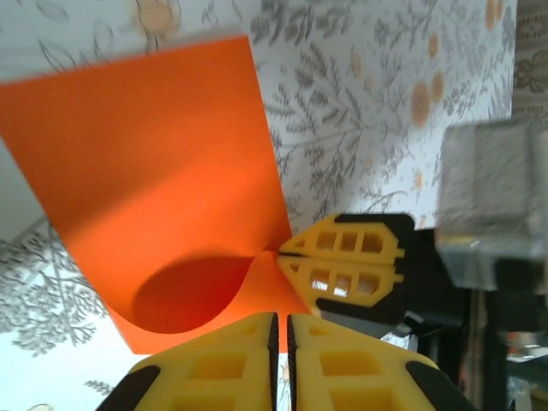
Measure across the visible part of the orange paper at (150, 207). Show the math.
Real span ~ 11.0 cm
Edges: (118, 62), (178, 332)
Span in pixels = sqrt((178 - 118)**2 + (332 - 62)**2) = 277 px
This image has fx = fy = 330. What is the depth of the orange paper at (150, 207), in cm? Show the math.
Depth = focal length * real span / span in pixels = 330 * 11.0 / 277 = 13.1 cm
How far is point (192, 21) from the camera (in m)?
0.13
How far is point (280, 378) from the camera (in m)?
0.20
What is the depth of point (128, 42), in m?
0.12
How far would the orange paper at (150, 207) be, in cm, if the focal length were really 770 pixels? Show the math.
Depth = focal length * real span / span in pixels = 770 * 11.0 / 277 = 30.6 cm
